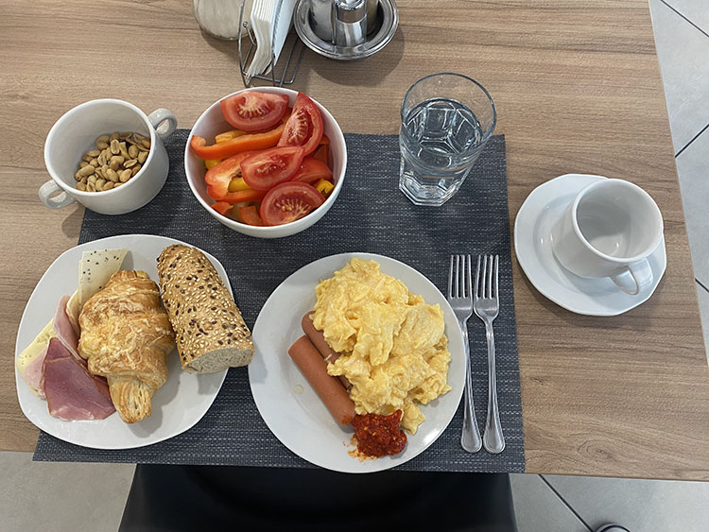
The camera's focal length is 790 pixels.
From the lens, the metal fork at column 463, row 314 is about 74.8 centimeters away.
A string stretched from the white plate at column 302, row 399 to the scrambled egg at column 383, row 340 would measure 9.4 centimeters.
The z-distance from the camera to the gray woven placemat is 78.2 centimeters.
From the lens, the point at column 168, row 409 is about 71.1 centimeters away.
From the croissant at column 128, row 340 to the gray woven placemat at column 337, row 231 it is 22.6 centimeters.
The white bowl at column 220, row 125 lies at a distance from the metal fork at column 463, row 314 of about 29.2 centimeters.
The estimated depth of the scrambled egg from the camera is 70.4 centimeters.
